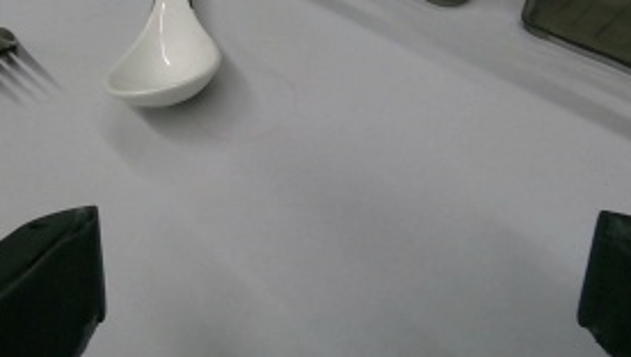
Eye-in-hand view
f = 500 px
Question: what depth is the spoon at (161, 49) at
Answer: That's 20.0 centimeters.

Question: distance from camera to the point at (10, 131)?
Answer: About 18.5 centimeters.

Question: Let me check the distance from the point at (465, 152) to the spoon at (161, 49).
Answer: They're about 12.5 centimeters apart.

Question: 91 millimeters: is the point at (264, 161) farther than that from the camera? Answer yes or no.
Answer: yes

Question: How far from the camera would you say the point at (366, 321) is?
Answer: Maybe 13.0 centimeters.

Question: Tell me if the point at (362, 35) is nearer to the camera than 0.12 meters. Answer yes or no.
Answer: no

